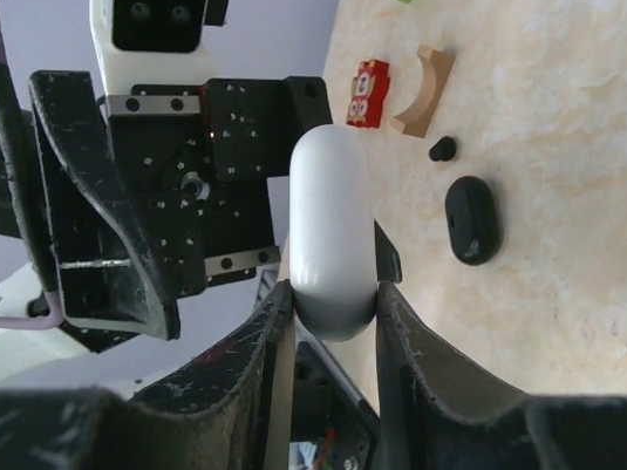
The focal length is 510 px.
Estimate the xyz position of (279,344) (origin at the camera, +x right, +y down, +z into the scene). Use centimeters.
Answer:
(-0.6, 2.1, 10.1)

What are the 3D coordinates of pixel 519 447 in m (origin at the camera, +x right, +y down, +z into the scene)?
(0.016, 0.016, 0.038)

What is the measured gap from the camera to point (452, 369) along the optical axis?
0.273 feet

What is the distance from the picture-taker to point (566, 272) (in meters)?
0.29

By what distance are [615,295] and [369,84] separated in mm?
338

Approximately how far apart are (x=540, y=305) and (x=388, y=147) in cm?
24.9

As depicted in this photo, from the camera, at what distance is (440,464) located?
0.05 meters

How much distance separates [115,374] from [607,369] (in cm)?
70.3

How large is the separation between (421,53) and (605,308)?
0.26 m

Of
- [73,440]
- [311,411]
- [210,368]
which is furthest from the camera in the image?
[311,411]

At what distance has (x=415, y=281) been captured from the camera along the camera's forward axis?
1.440ft

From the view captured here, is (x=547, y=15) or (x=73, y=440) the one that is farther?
(x=547, y=15)

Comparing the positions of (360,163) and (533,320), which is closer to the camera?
(360,163)

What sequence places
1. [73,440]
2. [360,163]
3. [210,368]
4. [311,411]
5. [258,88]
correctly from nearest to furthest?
[73,440]
[210,368]
[360,163]
[258,88]
[311,411]

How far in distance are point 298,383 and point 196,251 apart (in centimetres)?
34.6

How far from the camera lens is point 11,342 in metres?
0.35

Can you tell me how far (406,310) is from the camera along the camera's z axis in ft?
0.38

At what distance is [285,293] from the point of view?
0.422 feet

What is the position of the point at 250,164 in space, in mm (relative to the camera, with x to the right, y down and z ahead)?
(-31, -35, 252)

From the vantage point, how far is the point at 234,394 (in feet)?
0.23

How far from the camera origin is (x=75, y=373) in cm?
76.3

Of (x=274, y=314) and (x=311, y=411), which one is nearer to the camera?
(x=274, y=314)

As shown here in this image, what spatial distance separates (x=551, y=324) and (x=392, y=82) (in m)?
0.31
